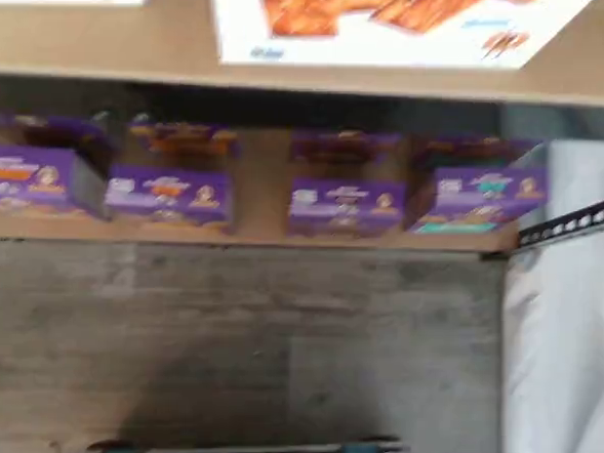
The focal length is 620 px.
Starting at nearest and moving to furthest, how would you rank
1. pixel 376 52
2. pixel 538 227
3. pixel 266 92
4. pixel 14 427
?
pixel 376 52
pixel 266 92
pixel 538 227
pixel 14 427

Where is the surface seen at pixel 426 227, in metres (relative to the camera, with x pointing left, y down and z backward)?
(-0.182, 0.001, -0.899)

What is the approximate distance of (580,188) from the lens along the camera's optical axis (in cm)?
99.6

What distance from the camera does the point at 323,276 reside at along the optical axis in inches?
39.91

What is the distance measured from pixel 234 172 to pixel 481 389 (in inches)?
20.77

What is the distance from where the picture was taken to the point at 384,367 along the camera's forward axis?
3.265ft

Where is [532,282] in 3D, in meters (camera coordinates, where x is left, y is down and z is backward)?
(-0.358, 0.087, -0.951)

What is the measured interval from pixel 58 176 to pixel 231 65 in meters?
0.512

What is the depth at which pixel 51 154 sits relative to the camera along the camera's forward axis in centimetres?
73.8

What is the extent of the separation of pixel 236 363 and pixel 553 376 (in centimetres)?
49.4

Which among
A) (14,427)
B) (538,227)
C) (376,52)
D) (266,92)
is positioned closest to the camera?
(376,52)

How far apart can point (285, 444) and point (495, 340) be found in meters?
0.379

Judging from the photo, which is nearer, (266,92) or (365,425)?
(266,92)

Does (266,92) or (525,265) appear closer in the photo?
(266,92)

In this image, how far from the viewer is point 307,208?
0.742 m

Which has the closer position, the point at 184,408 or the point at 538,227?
the point at 538,227

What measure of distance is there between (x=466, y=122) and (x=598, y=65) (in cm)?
6.9

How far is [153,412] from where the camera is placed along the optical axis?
3.186 ft

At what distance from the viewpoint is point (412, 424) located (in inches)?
38.69

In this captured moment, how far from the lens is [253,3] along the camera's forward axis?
235 mm

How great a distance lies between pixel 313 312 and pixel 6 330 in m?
0.479

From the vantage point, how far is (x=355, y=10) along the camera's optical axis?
0.237 meters

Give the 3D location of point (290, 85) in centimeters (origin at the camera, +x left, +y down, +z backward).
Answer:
(0.5, -6.6, -29.2)
